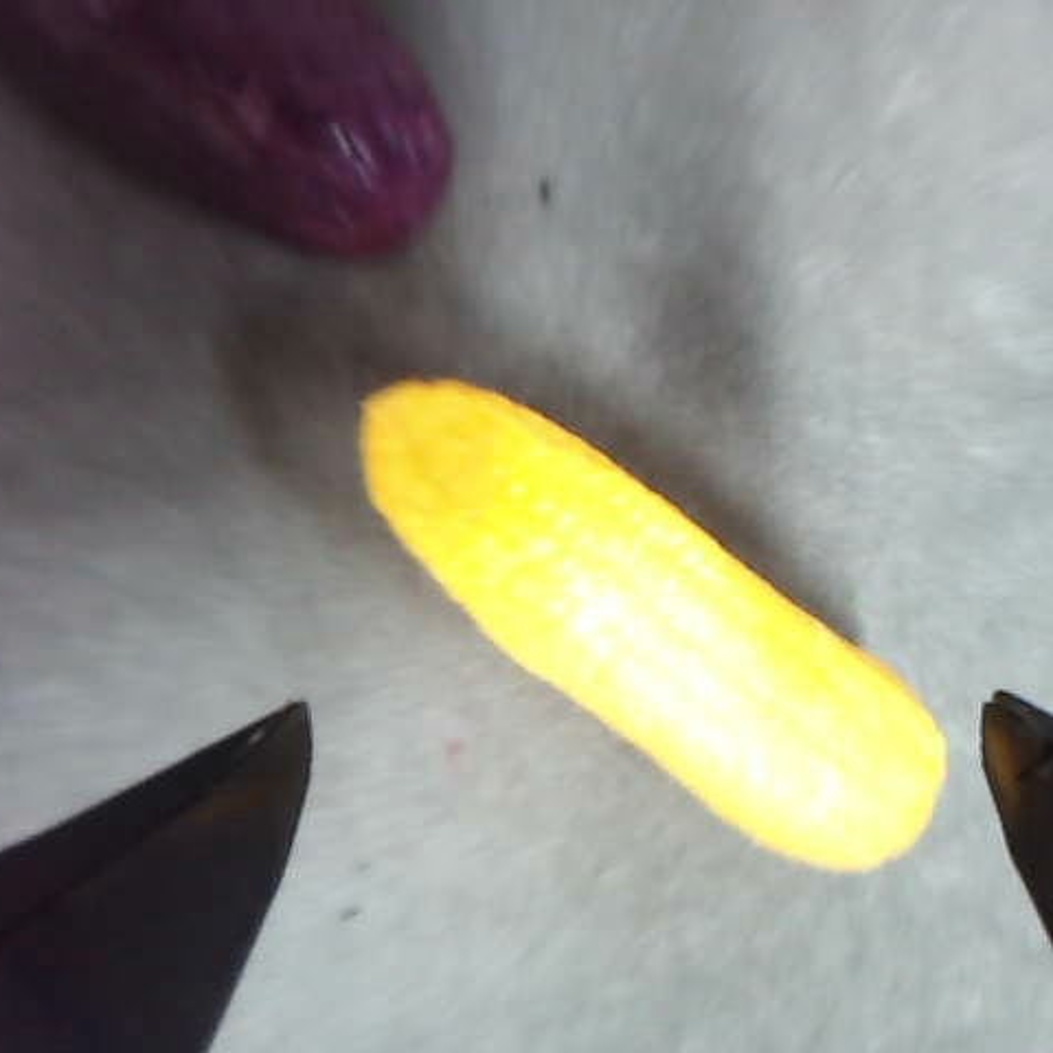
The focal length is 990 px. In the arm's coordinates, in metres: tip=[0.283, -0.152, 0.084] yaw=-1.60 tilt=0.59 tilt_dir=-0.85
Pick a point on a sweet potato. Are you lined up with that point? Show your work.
Sweet potato: at (264, 112)
Going straight down, the gripper lands at: (488, 675)
Offset right in the image: about -0.046 m
Offset up in the image: about 0.088 m
Image right, in the arm's axes = (cos(yaw), sin(yaw)) = (cos(-1.60), sin(-1.60)) = (-0.029, -1.000)
Image up, in the arm's axes = (-sin(yaw), cos(yaw)) = (1.000, -0.029)
Move = offset right * image right + offset up * image up = -0.046 * (-0.029, -1.000) + 0.088 * (1.000, -0.029) = (0.089, 0.043) m
Target = tip + move = (0.283, -0.152) + (0.089, 0.043) = (0.372, -0.109) m
Length of the move = sqrt(0.089^2 + 0.043^2) = 0.099 m
Lined up (within 0.02 m)? 0.099 >= 0.02, so no
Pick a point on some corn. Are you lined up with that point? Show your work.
Corn: at (646, 626)
Going straight down, the gripper lands at: (488, 675)
Offset right in the image: about 0.015 m
Offset up in the image: about 0.011 m
Image right, in the arm's axes = (cos(yaw), sin(yaw)) = (cos(-1.60), sin(-1.60)) = (-0.029, -1.000)
Image up, in the arm's axes = (-sin(yaw), cos(yaw)) = (1.000, -0.029)
Move = offset right * image right + offset up * image up = 0.015 * (-0.029, -1.000) + 0.011 * (1.000, -0.029) = (0.011, -0.015) m
Target = tip + move = (0.283, -0.152) + (0.011, -0.015) = (0.294, -0.167) m
Length of the move = sqrt(0.011^2 + (-0.015)^2) = 0.019 m
Lined up (within 0.02 m)? 0.019 < 0.02, so yes
